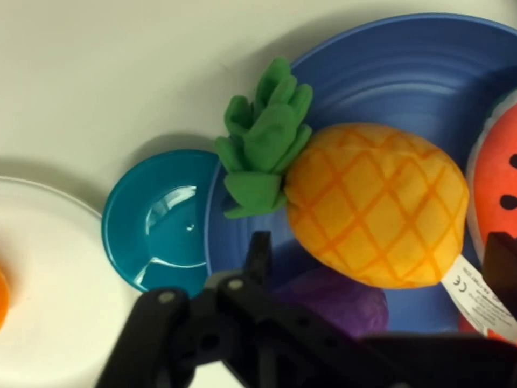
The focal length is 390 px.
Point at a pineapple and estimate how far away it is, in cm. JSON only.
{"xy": [378, 205], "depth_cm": 17.5}
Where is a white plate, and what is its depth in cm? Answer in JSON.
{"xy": [61, 301], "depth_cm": 26.3}
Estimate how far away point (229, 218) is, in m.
0.23
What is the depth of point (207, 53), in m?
0.23
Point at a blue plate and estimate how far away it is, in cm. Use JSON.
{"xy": [411, 69], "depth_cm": 22.3}
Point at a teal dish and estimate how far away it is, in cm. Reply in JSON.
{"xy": [160, 226], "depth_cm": 24.3}
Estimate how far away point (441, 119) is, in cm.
24.6
